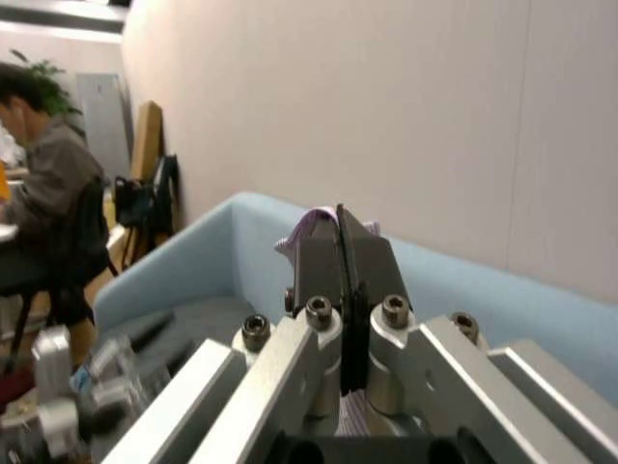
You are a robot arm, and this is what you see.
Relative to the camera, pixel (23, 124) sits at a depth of 1496 mm.
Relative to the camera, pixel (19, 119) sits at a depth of 1486 mm.
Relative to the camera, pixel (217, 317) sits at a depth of 1318 mm.
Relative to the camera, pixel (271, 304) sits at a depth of 1279 mm.
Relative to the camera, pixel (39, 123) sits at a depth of 1535 mm.
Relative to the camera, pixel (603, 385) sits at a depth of 464 mm.
